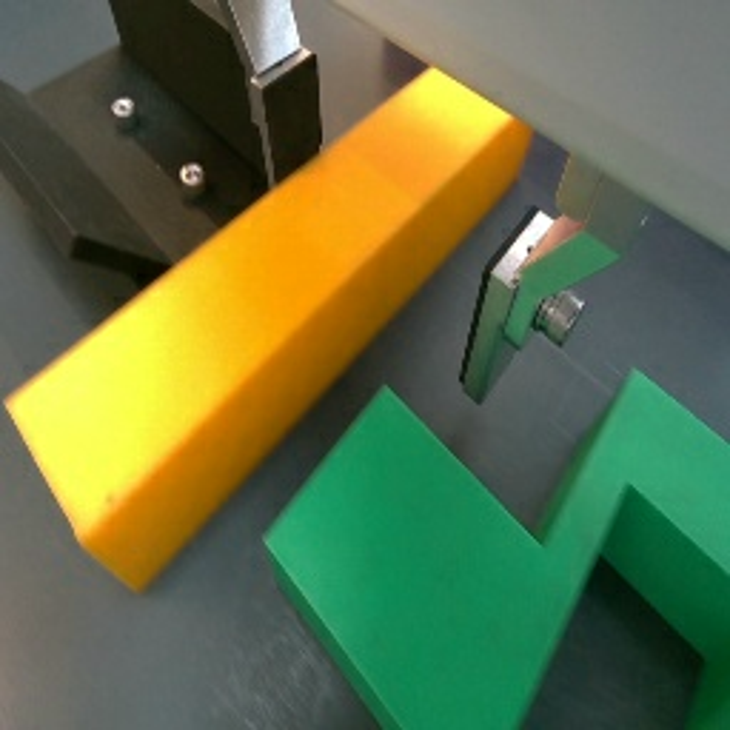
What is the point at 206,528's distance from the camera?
13.4 centimetres

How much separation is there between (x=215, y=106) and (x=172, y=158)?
25mm

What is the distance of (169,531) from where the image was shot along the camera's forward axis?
12.0 centimetres

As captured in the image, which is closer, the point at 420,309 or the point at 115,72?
the point at 420,309

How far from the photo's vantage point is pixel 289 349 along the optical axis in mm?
124

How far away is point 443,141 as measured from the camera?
16.1 centimetres

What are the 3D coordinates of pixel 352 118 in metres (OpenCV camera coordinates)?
(-0.002, -0.093, 0.223)

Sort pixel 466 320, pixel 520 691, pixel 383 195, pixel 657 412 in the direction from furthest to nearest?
1. pixel 466 320
2. pixel 383 195
3. pixel 657 412
4. pixel 520 691

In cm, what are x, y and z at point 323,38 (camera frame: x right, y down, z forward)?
(-1.9, -14.0, 25.3)

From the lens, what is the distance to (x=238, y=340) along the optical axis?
0.12 meters

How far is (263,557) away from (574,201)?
10.7 centimetres

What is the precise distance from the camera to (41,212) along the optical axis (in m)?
0.14

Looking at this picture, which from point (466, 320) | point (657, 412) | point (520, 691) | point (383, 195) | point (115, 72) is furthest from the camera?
point (115, 72)

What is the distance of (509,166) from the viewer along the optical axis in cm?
19.2

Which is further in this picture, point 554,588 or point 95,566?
point 95,566

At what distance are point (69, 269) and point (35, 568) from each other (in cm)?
8.8

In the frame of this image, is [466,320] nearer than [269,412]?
No

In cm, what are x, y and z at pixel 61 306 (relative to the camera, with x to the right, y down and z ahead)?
(-11.1, -1.6, 16.5)

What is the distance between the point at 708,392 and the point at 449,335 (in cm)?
9.7

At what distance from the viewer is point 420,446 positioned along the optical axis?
115 millimetres

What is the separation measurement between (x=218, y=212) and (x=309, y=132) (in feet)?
0.16

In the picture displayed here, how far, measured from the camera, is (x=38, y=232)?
0.592ft

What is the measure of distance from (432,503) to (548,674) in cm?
5.3
